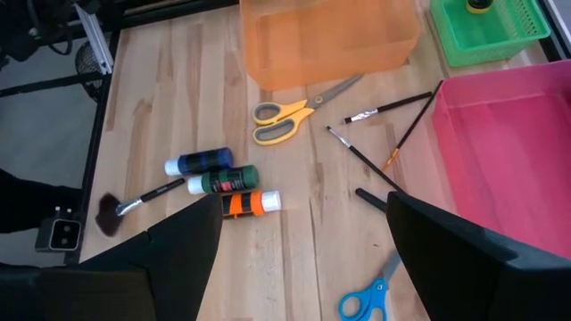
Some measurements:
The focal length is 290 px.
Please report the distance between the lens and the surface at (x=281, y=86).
18.5 in

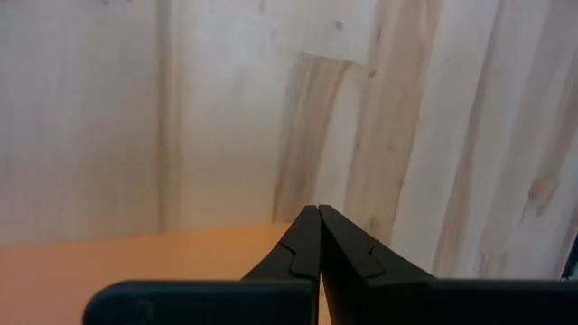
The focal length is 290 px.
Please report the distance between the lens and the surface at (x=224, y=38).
5.0 in

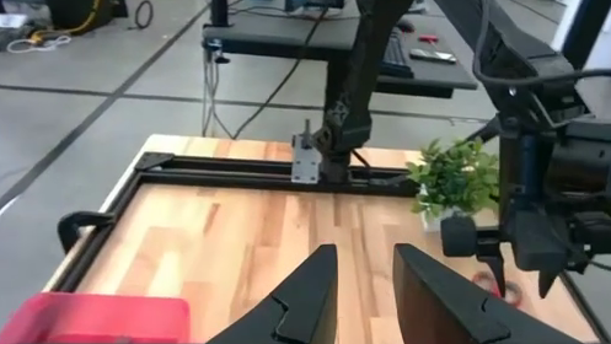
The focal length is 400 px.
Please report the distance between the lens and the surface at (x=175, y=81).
133.8 in

